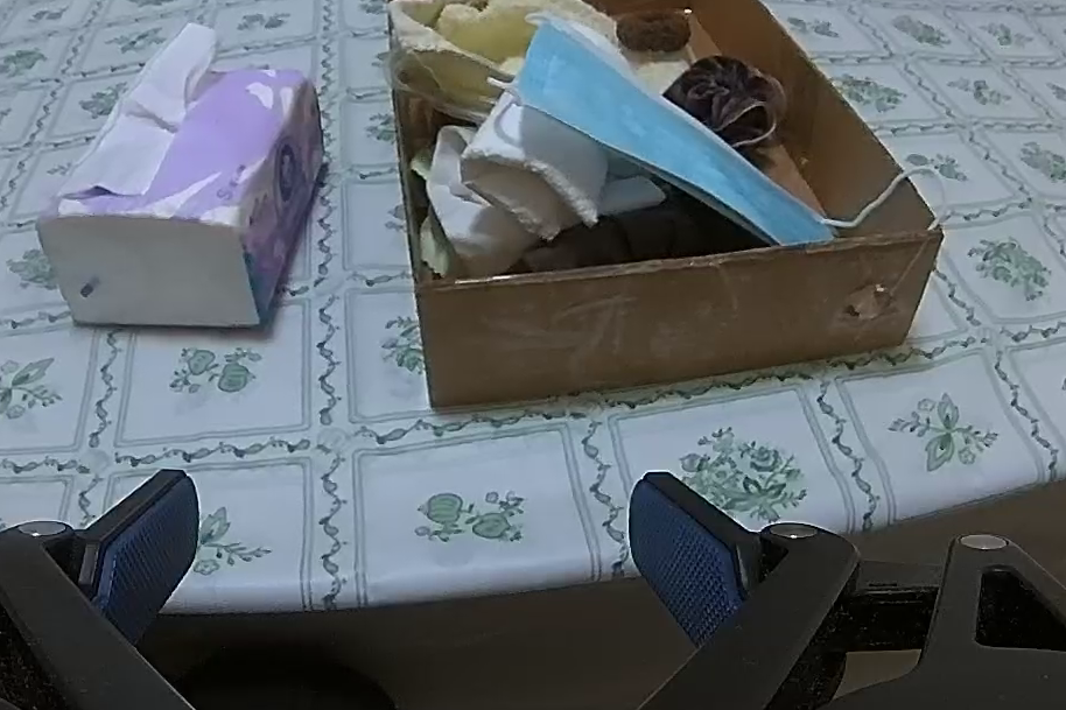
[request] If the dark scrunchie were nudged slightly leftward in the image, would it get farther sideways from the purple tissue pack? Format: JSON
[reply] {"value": "no"}
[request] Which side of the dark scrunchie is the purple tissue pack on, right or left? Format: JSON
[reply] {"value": "left"}
